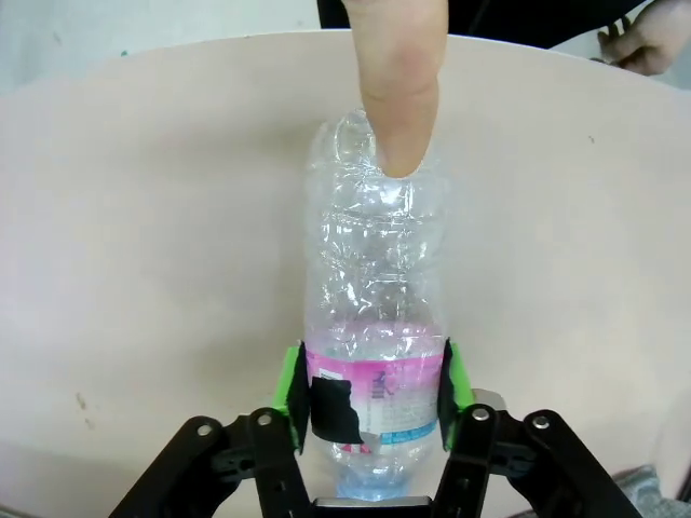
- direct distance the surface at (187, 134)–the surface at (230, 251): 5.5 centimeters
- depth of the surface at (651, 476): 20.9 centimeters
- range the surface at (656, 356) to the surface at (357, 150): 23.5 centimeters
